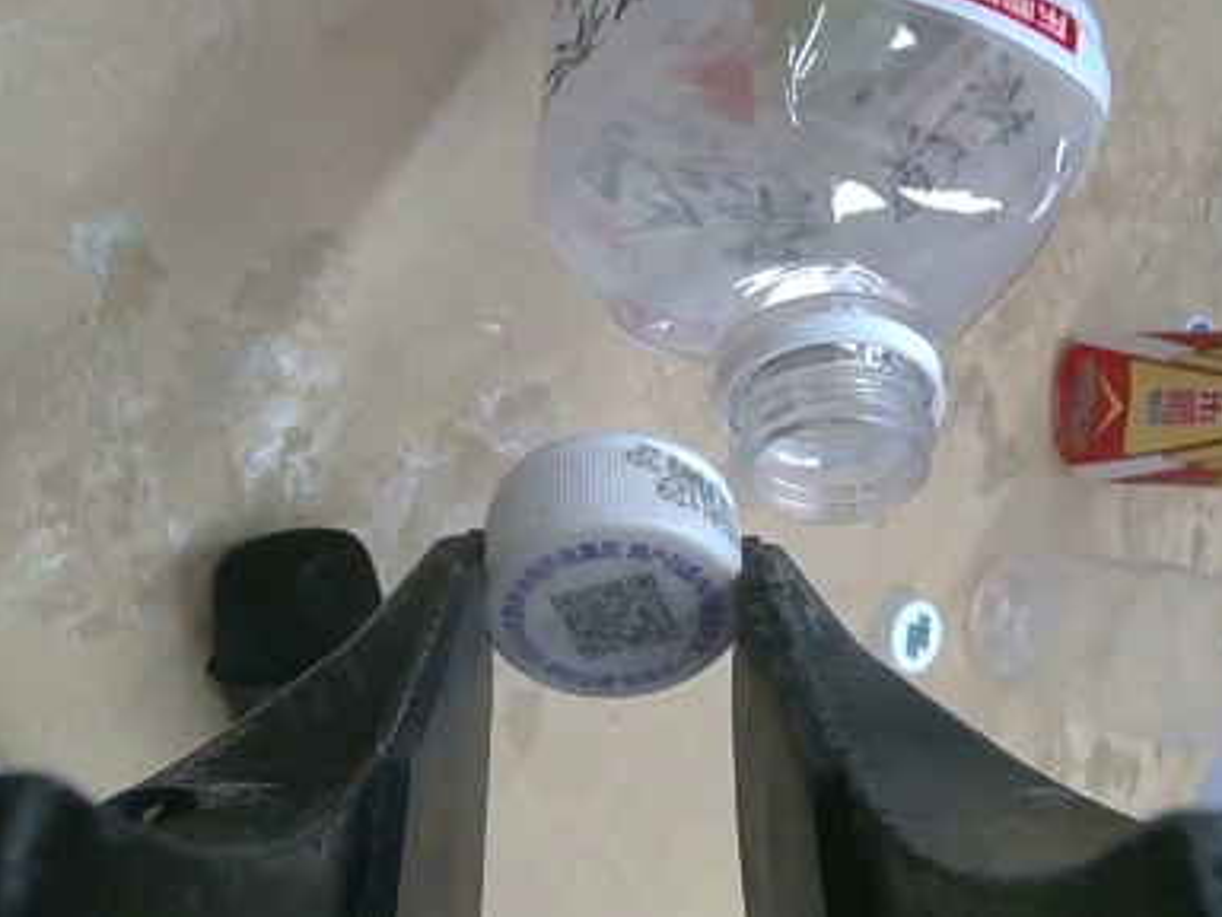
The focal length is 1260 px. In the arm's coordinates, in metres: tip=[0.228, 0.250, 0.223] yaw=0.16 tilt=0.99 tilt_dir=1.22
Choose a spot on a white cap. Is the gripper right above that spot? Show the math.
White cap: at (609, 561)
Spot straight below the gripper: (614, 571)
Error right in the image ≈ -0.010 m
Error up in the image ≈ 0.005 m
Image right, in the arm's axes = (cos(yaw), sin(yaw)) = (cos(0.16), sin(0.16)) = (0.987, 0.159)
Image up, in the arm's axes = (-sin(yaw), cos(yaw)) = (-0.159, 0.987)
Move = error right · image right + error up · image up = -0.010 · (0.987, 0.159) + 0.005 · (-0.159, 0.987) = (-0.011, 0.003) m
Goal = tip + move = (0.228, 0.250) + (-0.011, 0.003) = (0.217, 0.253) m
Distance to move = √((-0.011)² + 0.003²) = 0.011 m
Lined up (within 0.02 m)? 0.011 < 0.02, so yes
